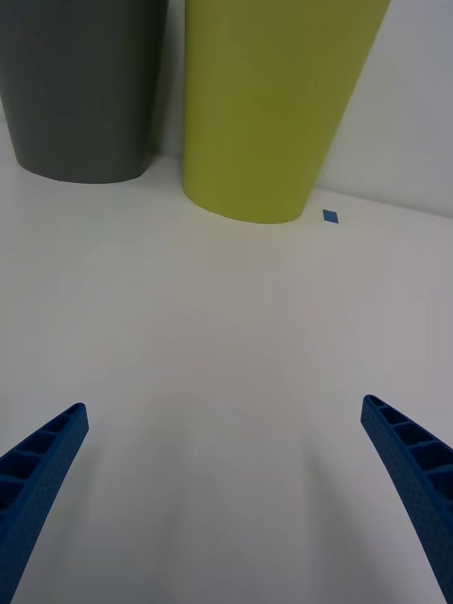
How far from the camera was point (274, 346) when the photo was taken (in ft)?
0.84

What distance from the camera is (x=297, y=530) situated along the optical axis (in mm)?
163

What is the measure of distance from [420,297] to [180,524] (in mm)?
296

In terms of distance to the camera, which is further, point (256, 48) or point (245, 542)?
point (256, 48)

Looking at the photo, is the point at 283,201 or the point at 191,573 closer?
the point at 191,573

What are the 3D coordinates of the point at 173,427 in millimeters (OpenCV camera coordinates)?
(-27, 65, 193)

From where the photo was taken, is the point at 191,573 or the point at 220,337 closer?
the point at 191,573

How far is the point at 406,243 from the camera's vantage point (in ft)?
1.47

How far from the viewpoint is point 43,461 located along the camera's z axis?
0.349 feet

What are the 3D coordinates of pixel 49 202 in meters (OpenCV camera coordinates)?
(-0.177, -0.101, 0.371)

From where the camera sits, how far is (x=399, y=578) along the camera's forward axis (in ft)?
0.51

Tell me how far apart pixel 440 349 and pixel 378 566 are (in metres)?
0.18

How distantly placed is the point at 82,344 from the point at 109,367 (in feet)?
0.08

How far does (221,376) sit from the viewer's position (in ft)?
0.74

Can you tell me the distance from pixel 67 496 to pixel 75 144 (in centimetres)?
35.7

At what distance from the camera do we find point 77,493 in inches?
6.28

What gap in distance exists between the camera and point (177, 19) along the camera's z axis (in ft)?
1.46
